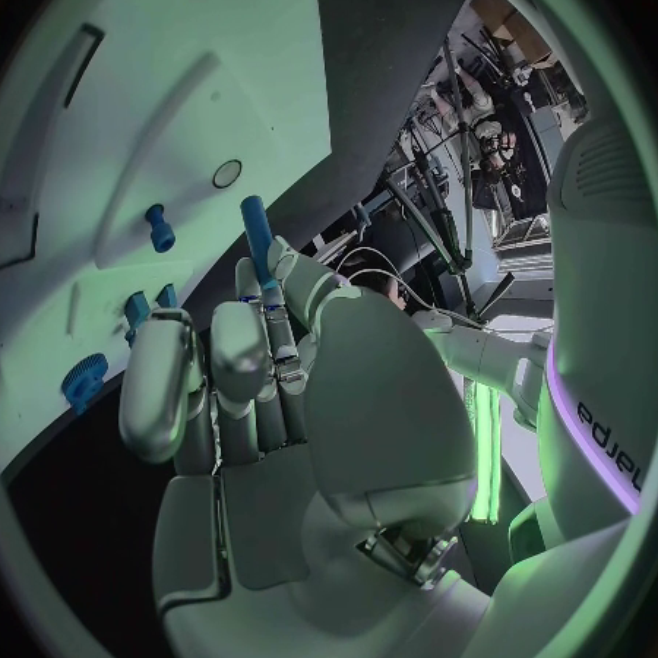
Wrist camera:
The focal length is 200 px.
Question: Can you tell how far the short blue pin at (x=160, y=227) is from the camera?
Answer: 78 mm.

Question: Can you tell how far point (x=424, y=190) is from the camera?
Answer: 645 mm.

Question: Can you tell how far point (x=318, y=187) is from the camera?
Answer: 267 mm.

Question: Can you tell how far point (x=459, y=332) is from the camera?
Answer: 395 mm.

